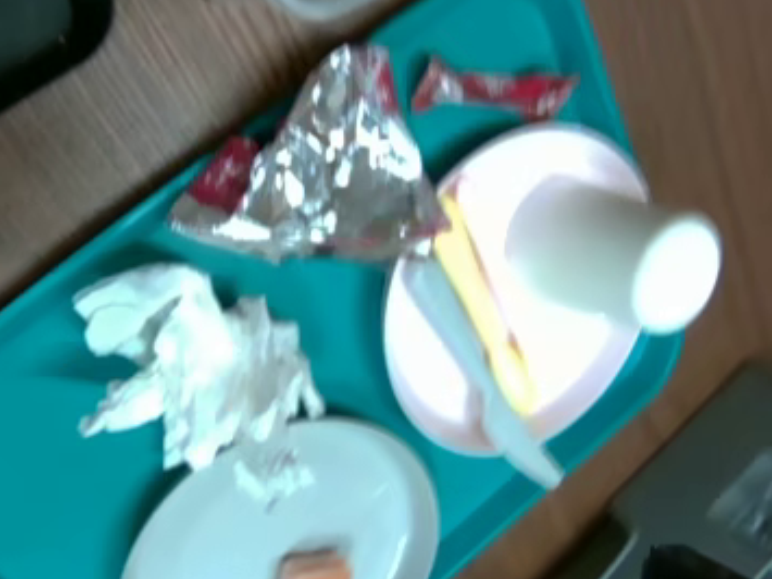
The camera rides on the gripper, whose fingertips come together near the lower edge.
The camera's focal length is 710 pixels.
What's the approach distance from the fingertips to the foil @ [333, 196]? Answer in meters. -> Approximately 0.229 m.
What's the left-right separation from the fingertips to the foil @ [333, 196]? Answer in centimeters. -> Roughly 1.3 cm to the right.
